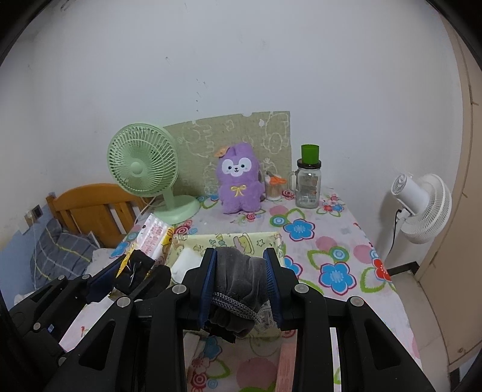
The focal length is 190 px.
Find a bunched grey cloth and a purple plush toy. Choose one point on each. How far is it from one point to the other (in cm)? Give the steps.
Bunched grey cloth: at (241, 271), depth: about 10.8 cm
Purple plush toy: at (239, 179), depth: about 54.0 cm
Offset in the image plane: about 11.8 cm
Depth offset = 54.0 - 10.8 = 43.2 cm
Distance = sqrt(offset in the image plane^2 + depth offset^2) = sqrt(11.8^2 + 43.2^2) = 44.8 cm
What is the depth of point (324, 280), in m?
0.315
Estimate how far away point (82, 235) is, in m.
0.774
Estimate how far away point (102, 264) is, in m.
0.521
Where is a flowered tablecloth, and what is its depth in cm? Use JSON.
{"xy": [337, 250], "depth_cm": 37.4}
